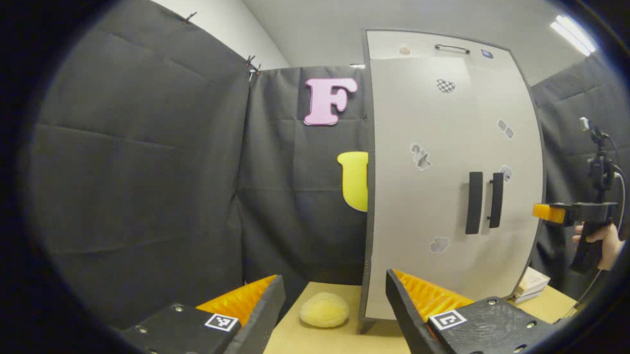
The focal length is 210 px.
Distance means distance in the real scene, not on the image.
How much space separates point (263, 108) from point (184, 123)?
0.418 metres

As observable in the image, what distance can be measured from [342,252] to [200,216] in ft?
2.079

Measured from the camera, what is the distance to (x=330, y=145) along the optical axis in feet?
2.854

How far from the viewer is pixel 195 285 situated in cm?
65.1

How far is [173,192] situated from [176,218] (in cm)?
11.4

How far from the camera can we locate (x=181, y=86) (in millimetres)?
635

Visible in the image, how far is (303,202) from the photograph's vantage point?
889 millimetres

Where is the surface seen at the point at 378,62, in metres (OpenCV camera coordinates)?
(0.146, -0.308, 0.399)

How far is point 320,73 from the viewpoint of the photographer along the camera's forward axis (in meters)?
0.900

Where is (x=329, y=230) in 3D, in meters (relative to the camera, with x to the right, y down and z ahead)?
(0.061, 0.263, 0.846)

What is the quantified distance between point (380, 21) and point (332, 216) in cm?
201.7

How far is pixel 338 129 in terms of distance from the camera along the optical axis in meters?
0.862

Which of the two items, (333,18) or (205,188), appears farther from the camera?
(333,18)

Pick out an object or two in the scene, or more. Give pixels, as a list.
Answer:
- pale grey cabinet [430, 227]
- small flat box [531, 283]

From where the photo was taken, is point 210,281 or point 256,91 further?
point 256,91

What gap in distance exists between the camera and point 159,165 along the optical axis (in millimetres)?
581

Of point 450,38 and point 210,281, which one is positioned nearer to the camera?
point 450,38

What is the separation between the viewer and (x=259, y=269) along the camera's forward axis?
3.143 feet
